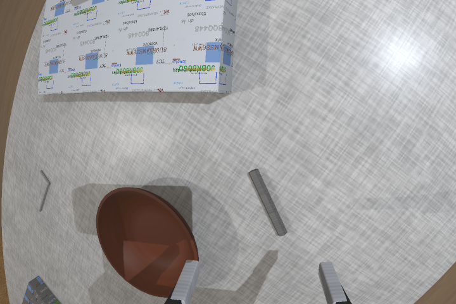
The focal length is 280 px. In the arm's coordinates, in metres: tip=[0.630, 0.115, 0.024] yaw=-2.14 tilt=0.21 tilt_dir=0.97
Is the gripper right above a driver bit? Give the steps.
Driver bit: pixel (268, 202)
Going straight down, the gripper lands at: (281, 208)
Gap right in the picture ≈ -0.010 m
Gap up in the picture ≈ 0.008 m
Picture right, in the arm's axes = (cos(yaw), sin(yaw)) = (cos(-2.14), sin(-2.14)) = (-0.539, -0.842)
Picture up, in the arm's axes = (-sin(yaw), cos(yaw)) = (0.842, -0.539)
Move = gap right × picture right + gap up × picture up = -0.010 × (-0.539, -0.842) + 0.008 × (0.842, -0.539) = (0.012, 0.004) m
Goal = tip + move = (0.630, 0.115) + (0.012, 0.004) = (0.642, 0.119) m
Length of the move = √(0.012² + 0.004²) = 0.013 m
Lined up (within 0.02 m)? 0.013 < 0.02, so yes
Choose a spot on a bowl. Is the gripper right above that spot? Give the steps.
Bowl: pixel (144, 239)
Going straight down, the gripper lands at: (281, 208)
Gap right in the picture ≈ -0.146 m
Gap up in the picture ≈ -0.053 m
Picture right, in the arm's axes = (cos(yaw), sin(yaw)) = (cos(-2.14), sin(-2.14)) = (-0.539, -0.842)
Picture up, in the arm's axes = (-sin(yaw), cos(yaw)) = (0.842, -0.539)
Move = gap right × picture right + gap up × picture up = -0.146 × (-0.539, -0.842) + (-0.053) × (0.842, -0.539) = (0.034, 0.151) m
Goal = tip + move = (0.630, 0.115) + (0.034, 0.151) = (0.664, 0.266) m
Length of the move = √(0.034² + 0.151²) = 0.155 m
Lined up (within 0.02 m)? 0.155 ≥ 0.02, so no
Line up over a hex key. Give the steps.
Hex key: pixel (45, 190)
Going straight down, the gripper lands at: (281, 208)
Gap right in the picture ≈ -0.326 m
Gap up in the picture ≈ -0.021 m (measured in the arm's xy plane; from this camera angle, the point appears above the landing spot)
Picture right, in the arm's axes = (cos(yaw), sin(yaw)) = (cos(-2.14), sin(-2.14)) = (-0.539, -0.842)
Picture up, in the arm's axes = (-sin(yaw), cos(yaw)) = (0.842, -0.539)
Move = gap right × picture right + gap up × picture up = -0.326 × (-0.539, -0.842) + (-0.021) × (0.842, -0.539) = (0.158, 0.286) m
Goal = tip + move = (0.630, 0.115) + (0.158, 0.286) = (0.788, 0.401) m
Length of the move = √(0.158² + 0.286²) = 0.327 m
Lined up before moving (within 0.02 m)? 0.327 ≥ 0.02, so no
